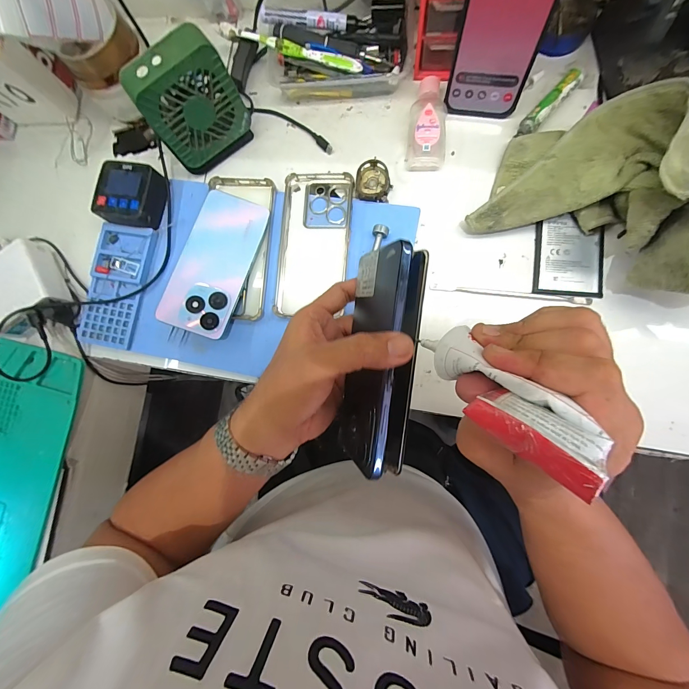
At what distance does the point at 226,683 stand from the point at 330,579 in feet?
0.288

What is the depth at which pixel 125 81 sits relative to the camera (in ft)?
0.997

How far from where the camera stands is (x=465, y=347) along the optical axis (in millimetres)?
178

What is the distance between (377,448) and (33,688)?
0.670ft

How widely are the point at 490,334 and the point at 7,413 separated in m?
0.570

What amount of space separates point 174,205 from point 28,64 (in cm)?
22.2

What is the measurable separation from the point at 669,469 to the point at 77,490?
1.436 metres

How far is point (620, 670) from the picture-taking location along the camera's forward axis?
243mm

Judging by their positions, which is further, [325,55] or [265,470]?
[325,55]

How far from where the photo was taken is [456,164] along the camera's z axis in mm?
370

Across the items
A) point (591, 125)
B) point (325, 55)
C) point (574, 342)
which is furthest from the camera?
point (325, 55)

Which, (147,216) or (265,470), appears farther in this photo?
(147,216)

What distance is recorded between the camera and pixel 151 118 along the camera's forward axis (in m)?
0.321

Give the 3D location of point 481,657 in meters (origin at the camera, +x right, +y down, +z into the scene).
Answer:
(0.089, 0.205, 0.211)

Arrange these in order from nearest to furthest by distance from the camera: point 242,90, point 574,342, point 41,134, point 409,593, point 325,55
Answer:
point 574,342 < point 409,593 < point 325,55 < point 242,90 < point 41,134

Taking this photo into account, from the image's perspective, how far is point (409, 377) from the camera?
0.222 meters

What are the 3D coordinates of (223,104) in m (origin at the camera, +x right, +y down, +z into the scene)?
(-0.132, -0.261, 0.351)

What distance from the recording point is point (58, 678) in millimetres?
158

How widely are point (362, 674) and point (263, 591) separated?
0.074 metres

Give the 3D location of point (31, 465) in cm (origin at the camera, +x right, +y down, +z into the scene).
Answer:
(-38.6, 14.9, 39.7)

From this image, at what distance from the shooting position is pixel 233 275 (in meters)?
0.358

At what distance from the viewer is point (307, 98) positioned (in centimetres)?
40.5

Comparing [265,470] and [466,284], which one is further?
[466,284]
